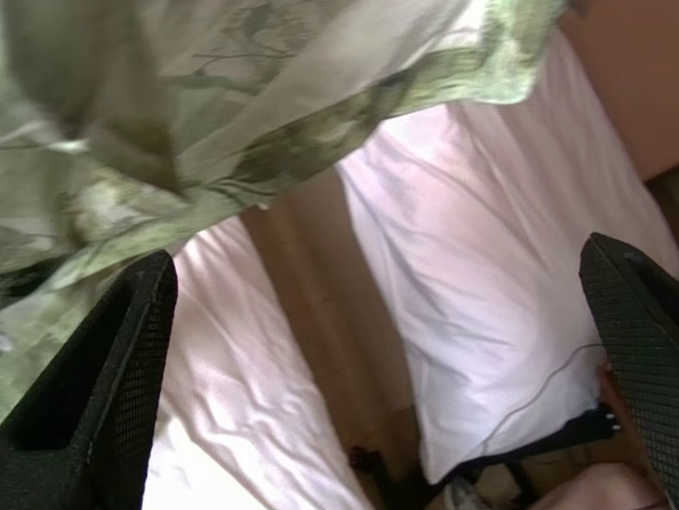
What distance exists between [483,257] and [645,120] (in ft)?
4.38

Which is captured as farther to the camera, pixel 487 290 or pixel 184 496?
pixel 487 290

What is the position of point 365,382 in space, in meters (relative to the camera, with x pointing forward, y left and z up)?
(1.724, -0.075, -0.373)

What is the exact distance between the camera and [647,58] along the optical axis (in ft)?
7.15

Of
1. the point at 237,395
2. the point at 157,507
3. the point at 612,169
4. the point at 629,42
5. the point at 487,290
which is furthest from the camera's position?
the point at 629,42

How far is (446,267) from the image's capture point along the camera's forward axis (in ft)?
4.25

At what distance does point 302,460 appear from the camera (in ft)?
2.46

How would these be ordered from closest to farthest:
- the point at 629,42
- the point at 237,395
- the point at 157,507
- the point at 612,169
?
the point at 157,507
the point at 237,395
the point at 612,169
the point at 629,42

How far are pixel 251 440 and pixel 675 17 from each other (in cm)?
214.6

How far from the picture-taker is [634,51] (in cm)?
219.7

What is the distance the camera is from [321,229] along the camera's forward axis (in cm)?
172.8

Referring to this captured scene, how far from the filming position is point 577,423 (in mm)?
1344

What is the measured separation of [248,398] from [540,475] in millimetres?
1229

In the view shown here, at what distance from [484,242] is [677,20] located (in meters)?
1.41

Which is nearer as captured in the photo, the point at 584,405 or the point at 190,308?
the point at 190,308

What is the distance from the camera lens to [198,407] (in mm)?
696

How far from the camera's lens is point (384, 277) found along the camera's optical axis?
1.42 meters

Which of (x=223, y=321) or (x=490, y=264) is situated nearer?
(x=223, y=321)

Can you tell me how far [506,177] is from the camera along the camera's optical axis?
137.8cm

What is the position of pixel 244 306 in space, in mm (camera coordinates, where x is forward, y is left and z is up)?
(801, 129, -70)

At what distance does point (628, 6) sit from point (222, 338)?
2.09 meters

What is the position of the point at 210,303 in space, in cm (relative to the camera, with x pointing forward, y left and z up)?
(76.9, 16.7, -6.4)

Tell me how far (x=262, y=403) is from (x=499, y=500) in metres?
1.25
